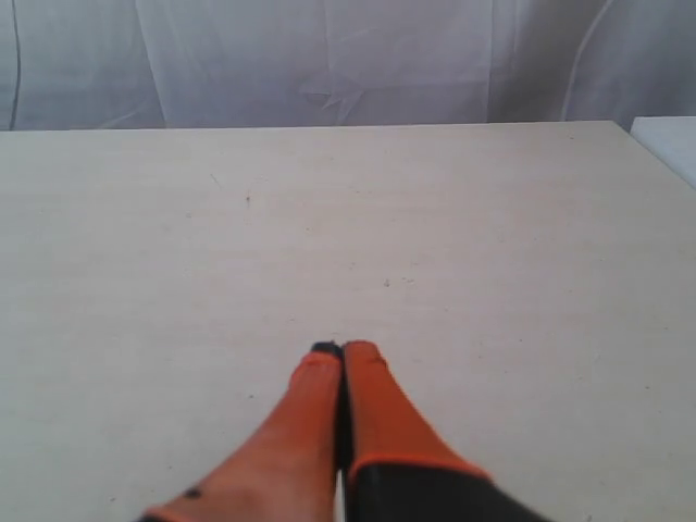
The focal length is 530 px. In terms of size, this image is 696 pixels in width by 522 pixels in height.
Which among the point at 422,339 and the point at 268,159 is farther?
the point at 268,159

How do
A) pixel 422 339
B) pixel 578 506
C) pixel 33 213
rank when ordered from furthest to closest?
pixel 33 213 > pixel 422 339 > pixel 578 506

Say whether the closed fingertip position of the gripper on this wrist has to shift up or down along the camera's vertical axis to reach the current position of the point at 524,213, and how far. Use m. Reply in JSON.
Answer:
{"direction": "up", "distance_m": 0.056}

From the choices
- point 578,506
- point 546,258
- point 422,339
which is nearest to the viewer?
point 578,506

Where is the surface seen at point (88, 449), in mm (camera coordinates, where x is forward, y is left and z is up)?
(309, 147, -120)

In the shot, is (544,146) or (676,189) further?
(544,146)

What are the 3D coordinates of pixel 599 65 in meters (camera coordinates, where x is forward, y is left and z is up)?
(0.741, -0.346, 0.237)

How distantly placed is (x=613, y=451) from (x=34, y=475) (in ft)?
1.056

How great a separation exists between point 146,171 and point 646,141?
576 mm

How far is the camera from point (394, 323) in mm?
390

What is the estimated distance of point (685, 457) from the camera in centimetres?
30.0

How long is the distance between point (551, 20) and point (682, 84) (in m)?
0.221

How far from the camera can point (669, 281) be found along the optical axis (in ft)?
1.401

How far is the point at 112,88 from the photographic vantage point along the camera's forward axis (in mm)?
750

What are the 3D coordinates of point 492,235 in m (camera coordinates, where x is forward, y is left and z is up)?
(0.482, -0.130, 0.003)

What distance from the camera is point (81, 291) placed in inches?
16.67

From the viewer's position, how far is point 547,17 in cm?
70.2

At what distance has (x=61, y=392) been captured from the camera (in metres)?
0.344

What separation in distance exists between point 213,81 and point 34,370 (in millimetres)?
493

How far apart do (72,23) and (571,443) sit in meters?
0.735

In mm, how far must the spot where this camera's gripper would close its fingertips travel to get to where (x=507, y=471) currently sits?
218

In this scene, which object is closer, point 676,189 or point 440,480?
point 440,480

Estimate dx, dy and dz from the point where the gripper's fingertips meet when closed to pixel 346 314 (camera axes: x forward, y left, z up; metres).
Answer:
(0.278, 0.000, -0.025)

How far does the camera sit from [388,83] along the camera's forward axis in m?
0.750

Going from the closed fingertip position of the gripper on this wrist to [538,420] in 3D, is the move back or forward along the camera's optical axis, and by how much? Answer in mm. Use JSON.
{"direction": "forward", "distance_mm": 202}

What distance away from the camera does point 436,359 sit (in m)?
0.362

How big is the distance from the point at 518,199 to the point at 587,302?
0.507 feet
